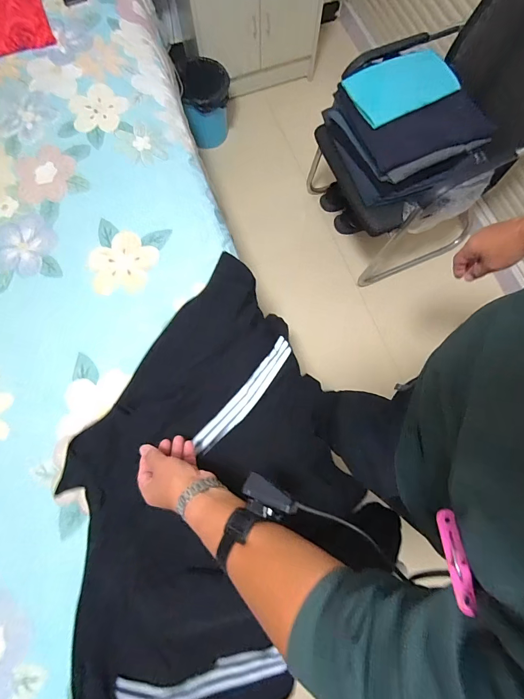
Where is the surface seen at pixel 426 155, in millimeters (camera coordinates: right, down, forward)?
(472, -564, 961)

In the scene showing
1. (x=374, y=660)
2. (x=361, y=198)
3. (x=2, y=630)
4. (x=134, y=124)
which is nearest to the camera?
(x=374, y=660)

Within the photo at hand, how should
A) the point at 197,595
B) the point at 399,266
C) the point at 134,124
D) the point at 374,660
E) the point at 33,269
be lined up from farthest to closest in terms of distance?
the point at 399,266
the point at 134,124
the point at 33,269
the point at 197,595
the point at 374,660

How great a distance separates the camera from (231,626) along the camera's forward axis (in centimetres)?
58.7

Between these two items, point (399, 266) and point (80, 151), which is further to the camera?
point (399, 266)

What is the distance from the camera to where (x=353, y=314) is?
1380 millimetres

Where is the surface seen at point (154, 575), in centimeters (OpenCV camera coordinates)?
(-18.2, 37.9, 61.2)

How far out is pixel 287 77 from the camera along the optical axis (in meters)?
1.592

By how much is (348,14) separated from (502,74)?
3.143 ft

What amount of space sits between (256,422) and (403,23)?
195.7 cm

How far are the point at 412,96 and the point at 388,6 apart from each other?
960 mm

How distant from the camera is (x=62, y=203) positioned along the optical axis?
2.943ft

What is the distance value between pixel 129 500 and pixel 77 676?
0.932 ft

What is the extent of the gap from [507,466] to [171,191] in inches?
36.75

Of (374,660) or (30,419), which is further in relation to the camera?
(30,419)

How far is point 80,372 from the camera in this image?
0.779 meters

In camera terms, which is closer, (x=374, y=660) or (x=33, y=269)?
(x=374, y=660)

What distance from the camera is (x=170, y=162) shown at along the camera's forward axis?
3.060 ft

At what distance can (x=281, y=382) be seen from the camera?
0.786 m

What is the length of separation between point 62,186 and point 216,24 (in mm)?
997

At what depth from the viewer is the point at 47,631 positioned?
66.9cm

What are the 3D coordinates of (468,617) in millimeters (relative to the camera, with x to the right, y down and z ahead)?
(133, 171, 233)

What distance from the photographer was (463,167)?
981 millimetres
